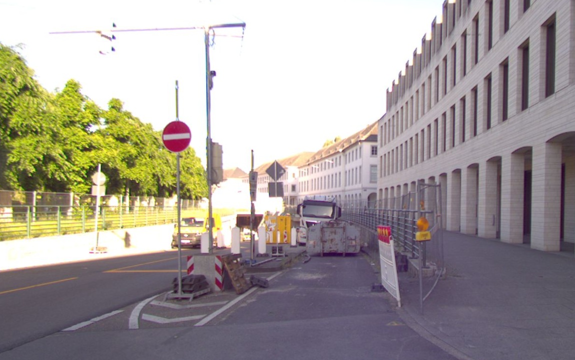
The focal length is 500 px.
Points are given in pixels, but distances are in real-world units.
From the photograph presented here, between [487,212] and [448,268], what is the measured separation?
1203 cm

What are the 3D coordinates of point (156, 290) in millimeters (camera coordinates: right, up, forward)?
(-2881, -2392, 11323)

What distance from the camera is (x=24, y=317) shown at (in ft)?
27.2

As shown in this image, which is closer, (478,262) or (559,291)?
(559,291)

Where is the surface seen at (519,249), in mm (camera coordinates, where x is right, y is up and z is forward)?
(8974, -2571, 18390)

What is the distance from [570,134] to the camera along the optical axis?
14816mm

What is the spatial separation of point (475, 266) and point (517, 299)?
4.63m

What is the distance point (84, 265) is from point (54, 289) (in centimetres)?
870

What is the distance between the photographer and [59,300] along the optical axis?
401 inches

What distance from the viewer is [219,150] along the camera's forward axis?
11114mm

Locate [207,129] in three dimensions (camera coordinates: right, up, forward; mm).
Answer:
(-1671, 1023, 10933)

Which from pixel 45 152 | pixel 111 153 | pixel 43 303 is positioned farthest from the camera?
pixel 111 153

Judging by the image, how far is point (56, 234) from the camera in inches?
896

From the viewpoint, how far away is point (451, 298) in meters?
8.56

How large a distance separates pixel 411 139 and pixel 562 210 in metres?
29.2

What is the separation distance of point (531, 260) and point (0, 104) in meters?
28.1

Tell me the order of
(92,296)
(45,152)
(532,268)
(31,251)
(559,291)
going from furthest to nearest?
(45,152), (31,251), (532,268), (92,296), (559,291)

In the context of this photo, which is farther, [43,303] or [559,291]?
[43,303]

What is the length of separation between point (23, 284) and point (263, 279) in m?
6.04

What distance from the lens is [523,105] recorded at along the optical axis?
19336 millimetres

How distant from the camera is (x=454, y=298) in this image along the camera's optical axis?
8.54 meters

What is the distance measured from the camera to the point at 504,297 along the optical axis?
27.7 ft

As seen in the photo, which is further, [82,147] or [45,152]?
[82,147]
